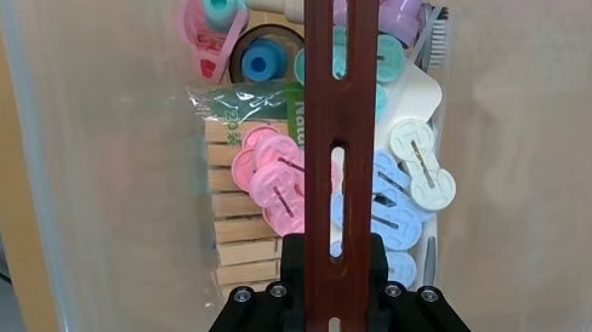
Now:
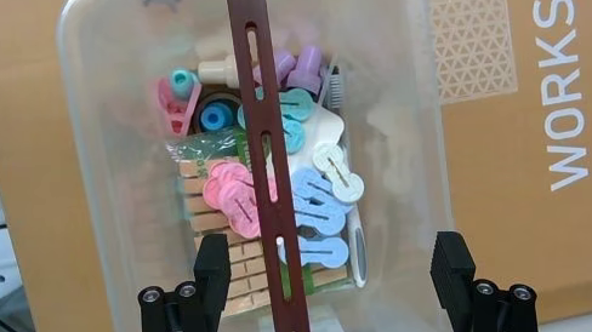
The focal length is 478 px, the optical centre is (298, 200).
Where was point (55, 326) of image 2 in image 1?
[37, 299]
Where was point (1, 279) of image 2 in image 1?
out of view
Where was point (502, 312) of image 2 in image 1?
on the gripper
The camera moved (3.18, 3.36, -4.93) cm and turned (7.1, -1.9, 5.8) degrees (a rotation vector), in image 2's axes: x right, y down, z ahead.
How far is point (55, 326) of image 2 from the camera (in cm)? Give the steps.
Match in image 1: (37, 299)
Lens distortion: small
Without the rotation = (37, 299) rotated by (-7.1, 1.9, -5.8) degrees = (62, 386)
Parallax in y = 386 - 326 = 60 px
Pixels from centre = 386 - 200 = 186 px
Depth = (focal length × move down - pixels from centre × move ahead) / parallax = (478 × 3.36 - 186 × (-4.93)) / 60 = (1606.08 - (-916.98)) / 60 = 2523.06 / 60 = 42.1 cm
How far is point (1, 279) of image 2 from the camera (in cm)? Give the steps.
Match in image 1: out of view, so can't triangulate
Depth ≈ 64.7 cm
